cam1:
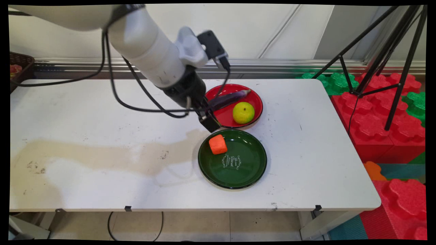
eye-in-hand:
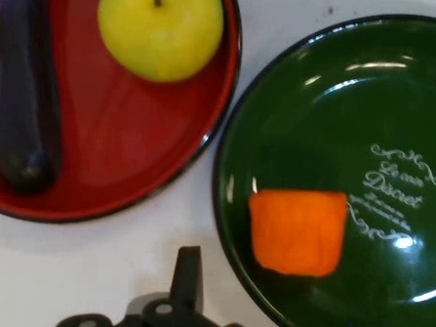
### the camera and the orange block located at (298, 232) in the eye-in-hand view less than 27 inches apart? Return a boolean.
true

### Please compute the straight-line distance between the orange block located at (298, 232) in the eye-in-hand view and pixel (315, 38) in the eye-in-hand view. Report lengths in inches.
5.4

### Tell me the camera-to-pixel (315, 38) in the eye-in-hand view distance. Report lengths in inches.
15.7

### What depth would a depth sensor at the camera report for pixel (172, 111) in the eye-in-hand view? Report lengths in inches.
17.1

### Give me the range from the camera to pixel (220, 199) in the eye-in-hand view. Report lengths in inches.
15.4

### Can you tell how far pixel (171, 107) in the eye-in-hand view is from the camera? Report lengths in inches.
17.2

